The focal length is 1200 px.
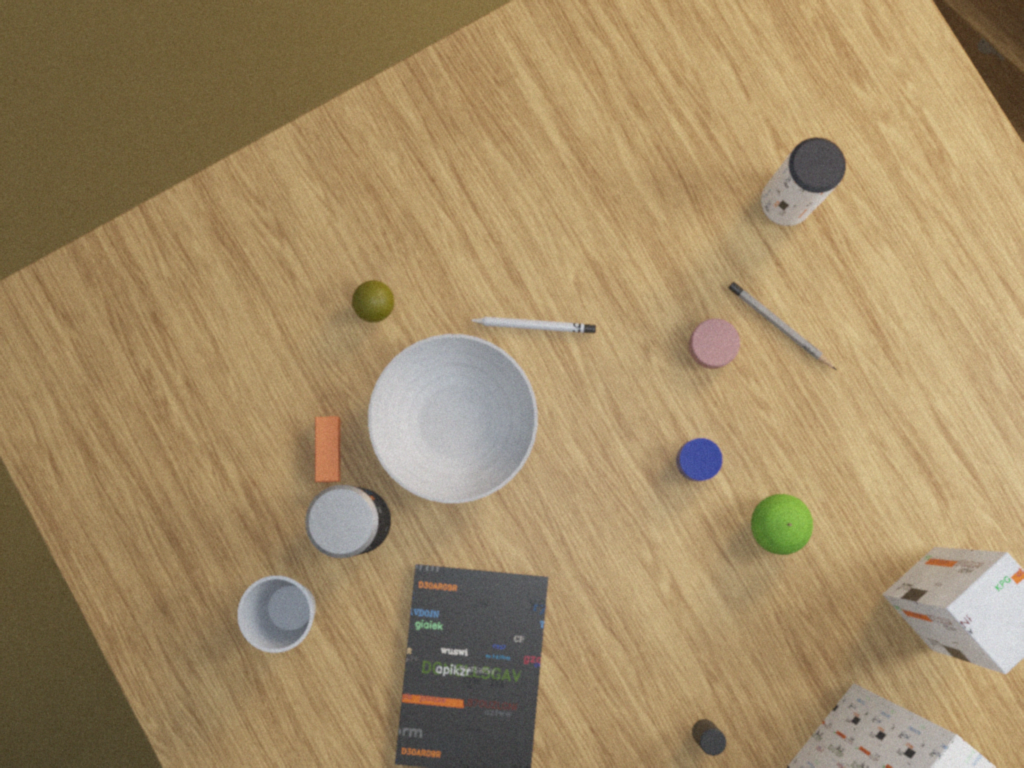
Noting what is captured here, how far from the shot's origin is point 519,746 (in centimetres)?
116.5

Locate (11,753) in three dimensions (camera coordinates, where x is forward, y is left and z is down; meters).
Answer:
(2.049, 0.856, 0.632)

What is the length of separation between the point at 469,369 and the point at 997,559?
0.52m

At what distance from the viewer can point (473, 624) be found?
117.8cm

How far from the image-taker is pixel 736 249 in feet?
4.03

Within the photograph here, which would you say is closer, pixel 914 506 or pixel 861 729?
pixel 861 729

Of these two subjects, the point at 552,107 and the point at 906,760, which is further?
the point at 552,107

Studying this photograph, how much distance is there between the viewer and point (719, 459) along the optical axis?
1176 millimetres

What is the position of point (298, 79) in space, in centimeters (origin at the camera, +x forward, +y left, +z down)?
(217.7, 38.8, -55.3)

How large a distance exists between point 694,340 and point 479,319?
0.22 m

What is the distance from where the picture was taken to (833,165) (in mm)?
1101

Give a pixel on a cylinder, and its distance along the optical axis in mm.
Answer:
[714,343], 1197 mm

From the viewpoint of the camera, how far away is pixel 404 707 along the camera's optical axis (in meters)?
1.17

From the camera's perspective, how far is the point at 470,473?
3.915ft

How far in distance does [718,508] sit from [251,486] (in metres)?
0.47

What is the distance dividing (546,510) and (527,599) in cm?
9.0

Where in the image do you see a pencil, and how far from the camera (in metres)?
(779, 324), 1.212 metres

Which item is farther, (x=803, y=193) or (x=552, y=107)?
(x=552, y=107)

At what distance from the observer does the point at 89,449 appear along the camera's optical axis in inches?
47.63
